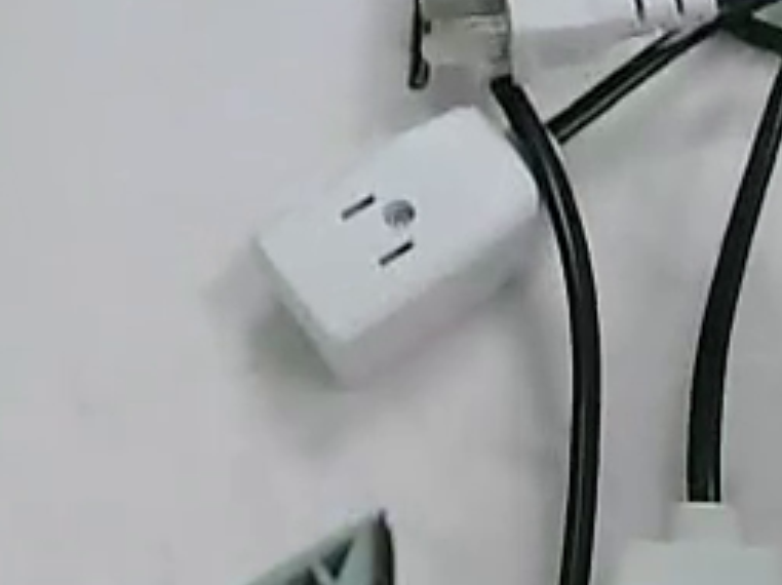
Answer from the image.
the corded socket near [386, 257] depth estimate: 24 cm
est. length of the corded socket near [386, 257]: 5 cm
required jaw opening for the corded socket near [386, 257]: 3 cm
